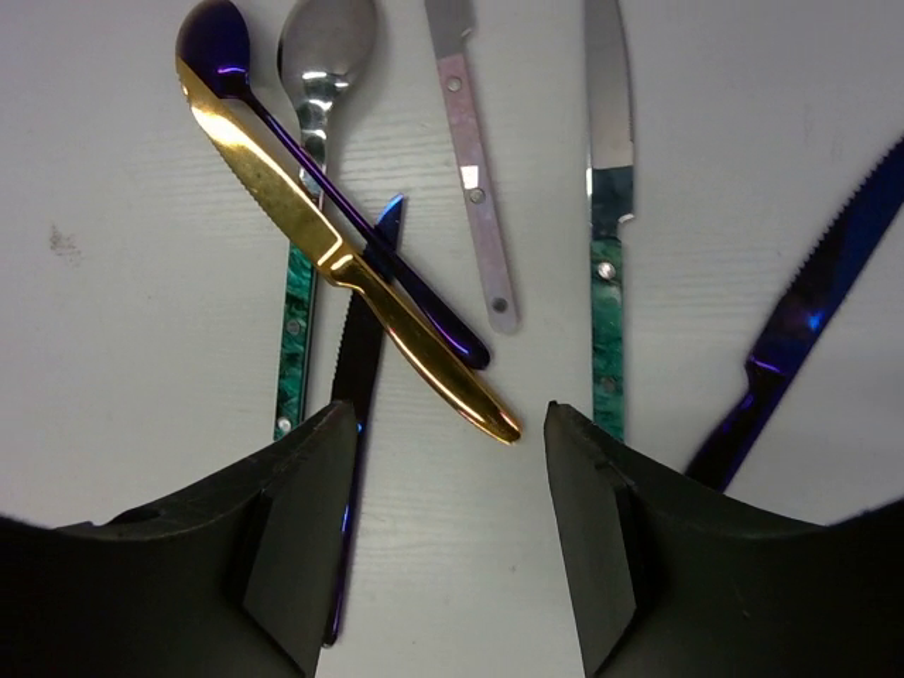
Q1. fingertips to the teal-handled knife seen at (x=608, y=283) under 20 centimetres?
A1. Yes.

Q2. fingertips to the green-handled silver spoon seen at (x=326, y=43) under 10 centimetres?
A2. No.

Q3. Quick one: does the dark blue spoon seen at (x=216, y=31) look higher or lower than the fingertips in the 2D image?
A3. Higher.

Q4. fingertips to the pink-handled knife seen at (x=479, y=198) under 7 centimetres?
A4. No.

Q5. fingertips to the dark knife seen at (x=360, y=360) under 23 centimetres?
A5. Yes.

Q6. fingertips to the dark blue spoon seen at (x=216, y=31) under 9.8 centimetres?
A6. No.

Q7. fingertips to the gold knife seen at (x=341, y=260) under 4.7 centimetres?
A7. No.

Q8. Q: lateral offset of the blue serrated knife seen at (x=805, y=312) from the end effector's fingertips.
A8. 13.7 centimetres right.

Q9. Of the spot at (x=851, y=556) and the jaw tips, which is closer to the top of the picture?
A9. The jaw tips.

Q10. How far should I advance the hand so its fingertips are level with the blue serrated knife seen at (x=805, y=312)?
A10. Approx. 6.5 centimetres.

